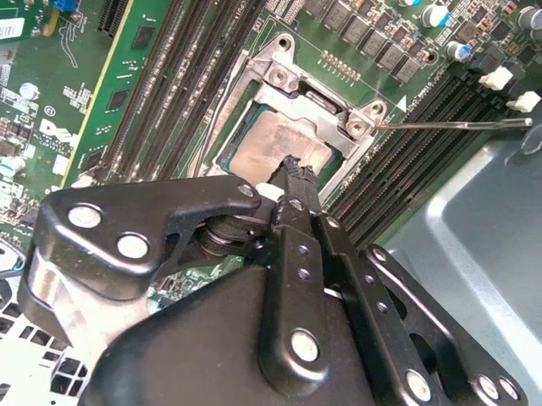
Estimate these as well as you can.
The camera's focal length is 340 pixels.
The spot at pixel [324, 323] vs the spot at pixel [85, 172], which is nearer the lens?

the spot at pixel [324, 323]

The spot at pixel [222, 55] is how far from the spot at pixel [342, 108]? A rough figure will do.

62 millimeters

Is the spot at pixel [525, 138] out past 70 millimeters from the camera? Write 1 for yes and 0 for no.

1

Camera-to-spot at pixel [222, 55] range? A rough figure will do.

153 millimeters

